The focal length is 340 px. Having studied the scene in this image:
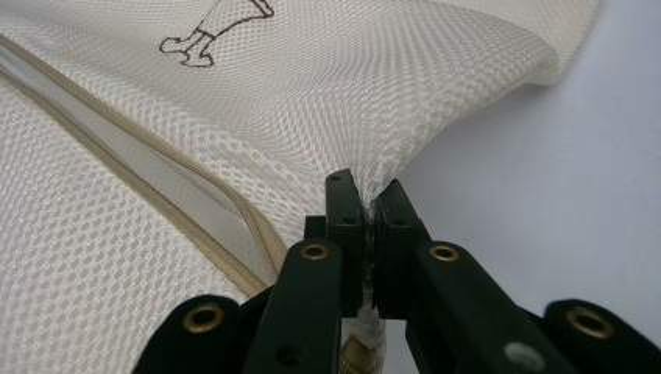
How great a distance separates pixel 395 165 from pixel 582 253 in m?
0.128

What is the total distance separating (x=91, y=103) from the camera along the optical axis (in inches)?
6.70

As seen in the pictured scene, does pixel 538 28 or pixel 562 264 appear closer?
pixel 562 264

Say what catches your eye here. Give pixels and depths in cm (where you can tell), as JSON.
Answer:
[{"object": "zipper", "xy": [153, 194], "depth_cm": 14.6}, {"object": "mesh", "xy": [312, 117]}]

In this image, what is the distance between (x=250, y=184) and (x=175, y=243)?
0.041 m

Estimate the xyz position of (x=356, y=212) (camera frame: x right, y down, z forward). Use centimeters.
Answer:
(0.6, 0.6, 8.3)

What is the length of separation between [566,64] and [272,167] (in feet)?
0.692

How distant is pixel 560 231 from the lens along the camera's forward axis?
0.556 feet

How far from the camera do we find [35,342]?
0.378 feet

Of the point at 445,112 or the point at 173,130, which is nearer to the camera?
the point at 445,112

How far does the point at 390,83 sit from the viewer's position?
0.132 m

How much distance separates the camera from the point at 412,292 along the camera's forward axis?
0.244 feet

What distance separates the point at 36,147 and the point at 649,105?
0.343 m

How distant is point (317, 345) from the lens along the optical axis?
0.049m

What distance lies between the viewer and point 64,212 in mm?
149

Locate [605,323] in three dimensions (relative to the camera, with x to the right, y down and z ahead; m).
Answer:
(0.045, 0.022, 0.055)

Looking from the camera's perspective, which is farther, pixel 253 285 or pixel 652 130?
pixel 652 130

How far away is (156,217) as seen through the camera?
0.462ft
